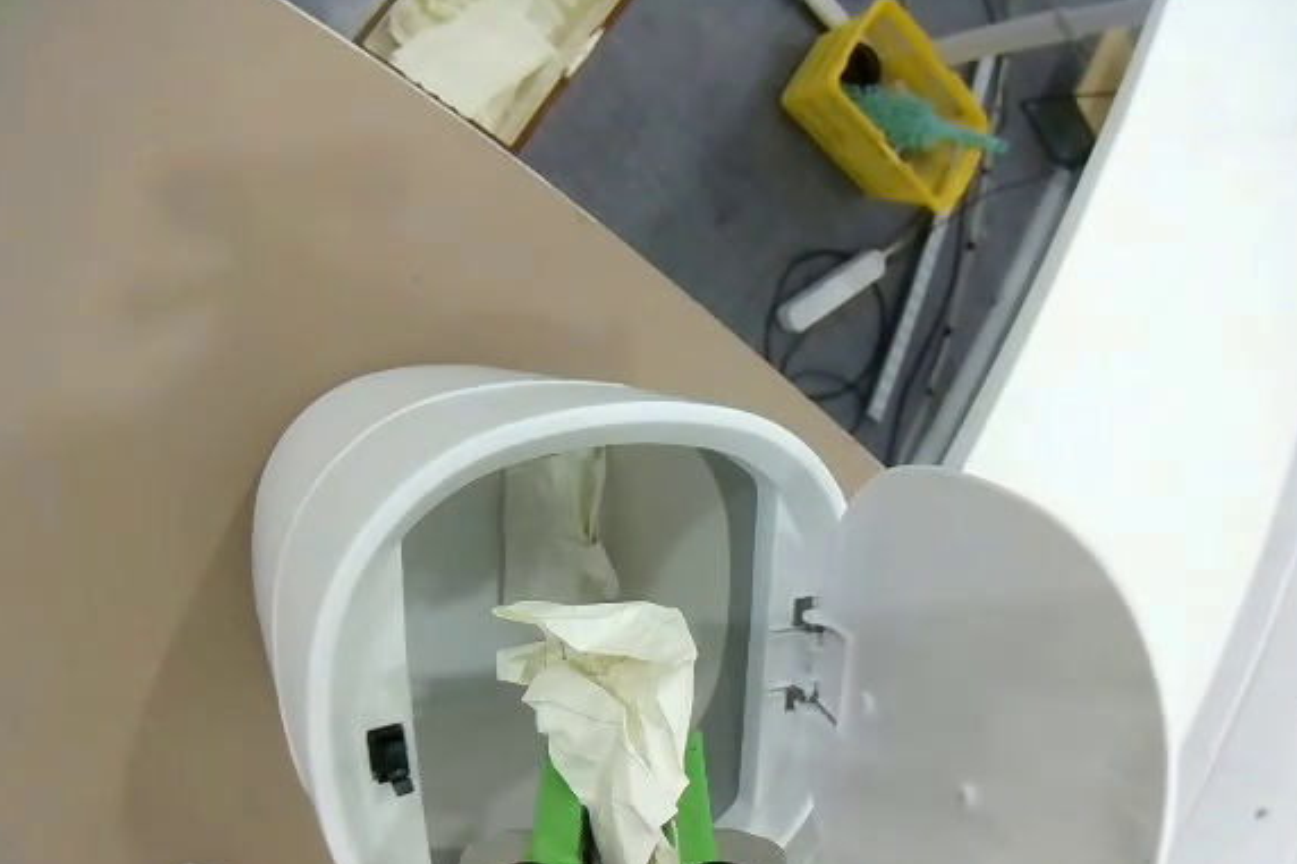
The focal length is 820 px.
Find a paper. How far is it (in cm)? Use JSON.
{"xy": [558, 561], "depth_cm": 28.7}
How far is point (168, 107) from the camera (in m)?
0.197
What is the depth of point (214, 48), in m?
0.198
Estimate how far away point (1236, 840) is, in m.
0.929
